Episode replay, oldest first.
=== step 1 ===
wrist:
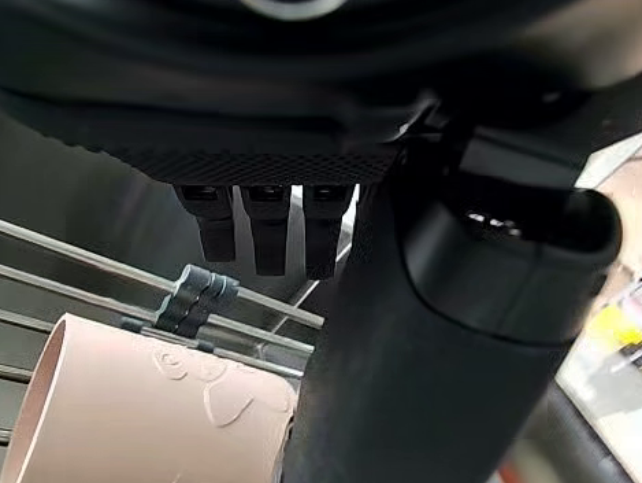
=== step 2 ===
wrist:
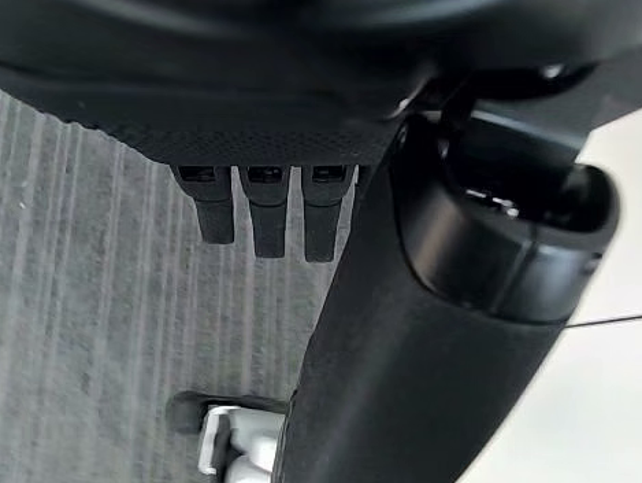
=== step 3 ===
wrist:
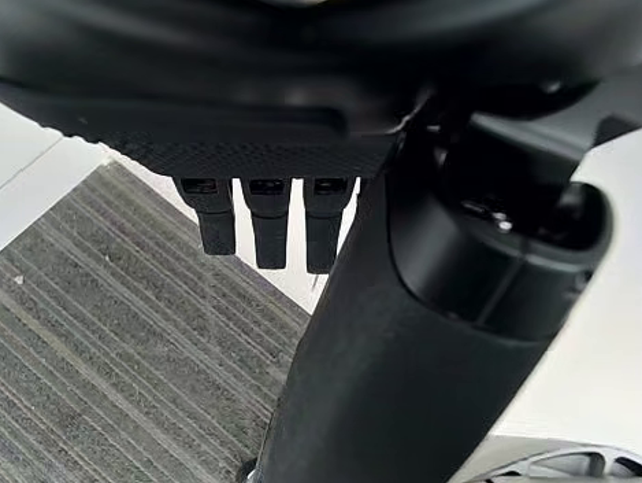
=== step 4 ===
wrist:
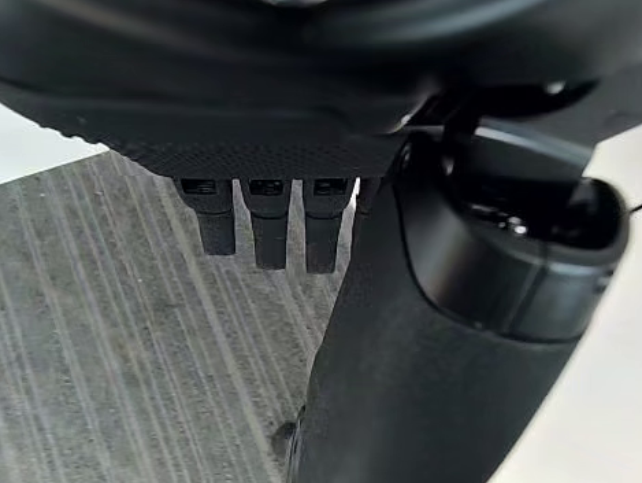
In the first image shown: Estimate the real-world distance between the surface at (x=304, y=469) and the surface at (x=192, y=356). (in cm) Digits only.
12.7
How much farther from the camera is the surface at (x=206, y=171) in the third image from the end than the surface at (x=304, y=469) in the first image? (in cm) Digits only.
3.8
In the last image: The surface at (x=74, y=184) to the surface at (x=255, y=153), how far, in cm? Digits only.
58.8
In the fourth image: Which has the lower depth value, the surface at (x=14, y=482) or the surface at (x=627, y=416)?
surface at (x=627, y=416)
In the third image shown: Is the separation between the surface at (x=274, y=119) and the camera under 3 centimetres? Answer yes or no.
No
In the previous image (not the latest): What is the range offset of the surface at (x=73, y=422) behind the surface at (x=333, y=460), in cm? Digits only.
42.4
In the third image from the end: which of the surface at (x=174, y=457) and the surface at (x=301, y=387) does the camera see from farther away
surface at (x=174, y=457)
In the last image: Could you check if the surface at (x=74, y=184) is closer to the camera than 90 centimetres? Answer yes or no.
Yes
